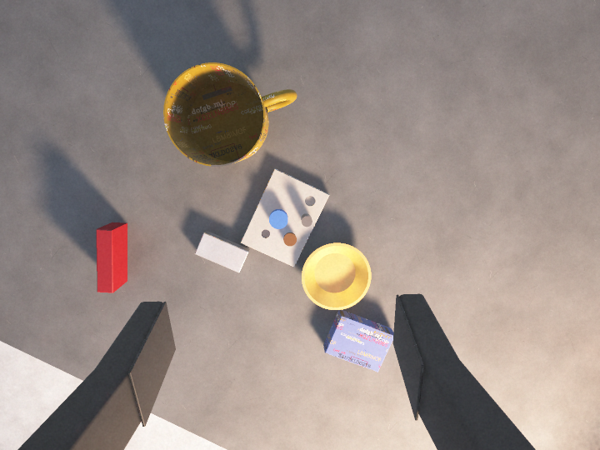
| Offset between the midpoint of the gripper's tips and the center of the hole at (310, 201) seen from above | 0.03m |
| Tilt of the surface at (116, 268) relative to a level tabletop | 88° |
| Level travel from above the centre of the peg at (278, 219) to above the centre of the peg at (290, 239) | 0.03m |
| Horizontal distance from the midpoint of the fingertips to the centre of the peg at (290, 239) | 0.04m |
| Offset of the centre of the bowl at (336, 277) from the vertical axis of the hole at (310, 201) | 0.09m |
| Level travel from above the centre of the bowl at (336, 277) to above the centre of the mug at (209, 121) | 0.21m |
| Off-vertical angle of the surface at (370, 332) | 90° |
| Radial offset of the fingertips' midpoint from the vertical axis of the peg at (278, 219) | 0.02m |
